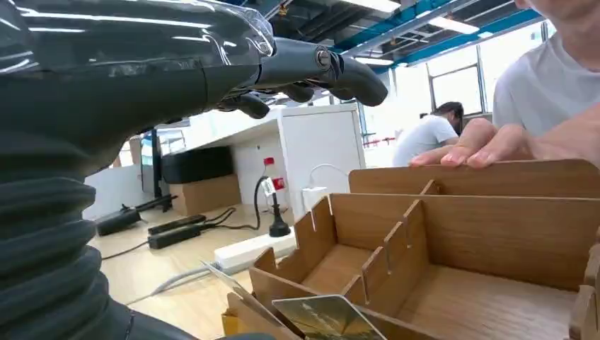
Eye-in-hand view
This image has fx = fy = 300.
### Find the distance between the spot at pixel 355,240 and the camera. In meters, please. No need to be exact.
0.28

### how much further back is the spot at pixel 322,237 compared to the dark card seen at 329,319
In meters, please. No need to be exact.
0.17

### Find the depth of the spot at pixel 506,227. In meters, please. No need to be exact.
0.18

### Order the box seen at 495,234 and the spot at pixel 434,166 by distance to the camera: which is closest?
box seen at 495,234

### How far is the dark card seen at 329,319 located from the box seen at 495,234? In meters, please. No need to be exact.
0.13

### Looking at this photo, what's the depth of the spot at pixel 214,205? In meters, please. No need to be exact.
1.08

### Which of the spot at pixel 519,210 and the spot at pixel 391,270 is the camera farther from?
spot at pixel 391,270

